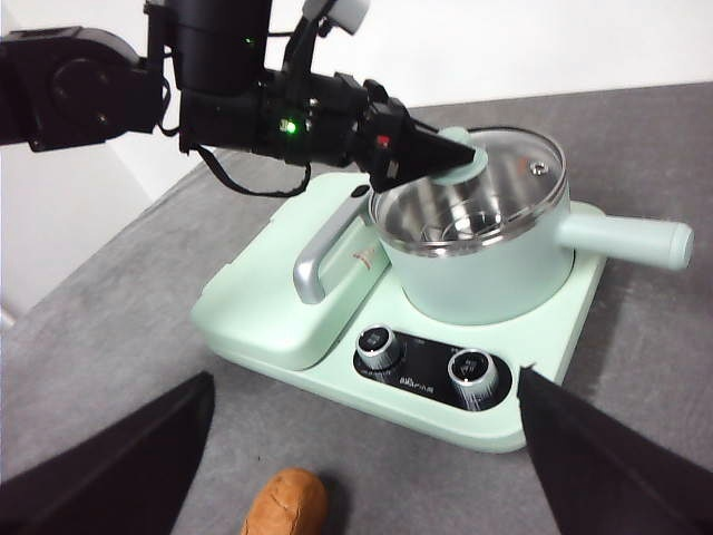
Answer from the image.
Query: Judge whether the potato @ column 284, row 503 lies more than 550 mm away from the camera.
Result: no
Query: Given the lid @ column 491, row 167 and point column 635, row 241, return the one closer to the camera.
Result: point column 635, row 241
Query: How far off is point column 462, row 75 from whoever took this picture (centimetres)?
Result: ~80.2 cm
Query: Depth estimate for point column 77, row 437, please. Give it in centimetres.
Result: ~55.5 cm
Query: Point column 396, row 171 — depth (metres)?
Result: ~0.367 m
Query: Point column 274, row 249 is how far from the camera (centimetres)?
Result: ~53.6 cm
